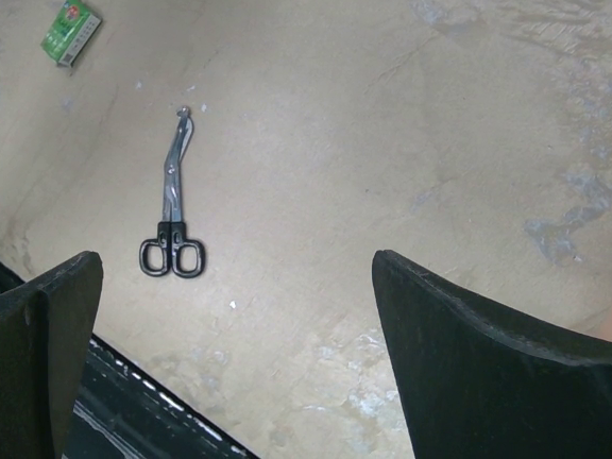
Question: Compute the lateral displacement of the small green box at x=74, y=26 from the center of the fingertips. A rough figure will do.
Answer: 15 centimetres to the left.

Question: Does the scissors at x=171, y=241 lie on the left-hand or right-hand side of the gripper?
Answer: Left.

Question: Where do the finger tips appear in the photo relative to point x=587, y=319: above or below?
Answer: Above.

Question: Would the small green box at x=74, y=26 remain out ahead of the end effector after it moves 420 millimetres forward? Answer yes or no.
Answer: No.

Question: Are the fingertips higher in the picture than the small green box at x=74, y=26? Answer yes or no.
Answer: No.

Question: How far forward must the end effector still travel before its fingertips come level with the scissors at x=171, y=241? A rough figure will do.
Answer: 15 centimetres.

